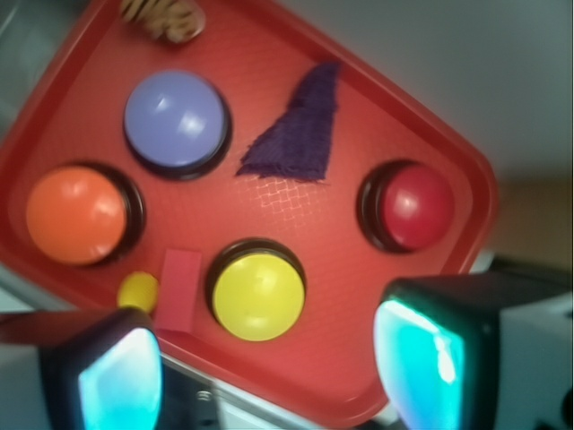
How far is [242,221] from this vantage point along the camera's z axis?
27.1 centimetres

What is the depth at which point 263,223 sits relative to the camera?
0.901ft

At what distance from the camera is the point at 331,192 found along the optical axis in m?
0.28

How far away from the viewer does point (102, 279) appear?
0.25 m

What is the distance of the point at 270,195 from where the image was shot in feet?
0.90

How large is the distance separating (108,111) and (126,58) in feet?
0.16

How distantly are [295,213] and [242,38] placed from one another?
0.551 feet

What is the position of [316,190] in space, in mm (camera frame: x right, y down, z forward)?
(41, -28, 282)

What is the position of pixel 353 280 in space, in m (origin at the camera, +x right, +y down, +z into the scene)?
(0.081, 0.061, 0.293)

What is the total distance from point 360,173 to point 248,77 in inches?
5.46

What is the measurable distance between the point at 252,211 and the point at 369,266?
0.13 metres

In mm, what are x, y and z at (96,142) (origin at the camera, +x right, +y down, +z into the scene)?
(-152, -66, 248)

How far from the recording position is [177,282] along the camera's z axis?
0.823 ft

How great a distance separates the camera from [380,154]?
0.950ft

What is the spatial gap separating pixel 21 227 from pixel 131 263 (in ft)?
0.33

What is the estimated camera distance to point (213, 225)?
26.7cm

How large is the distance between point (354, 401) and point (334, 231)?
0.591ft

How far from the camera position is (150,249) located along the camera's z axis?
0.849 feet
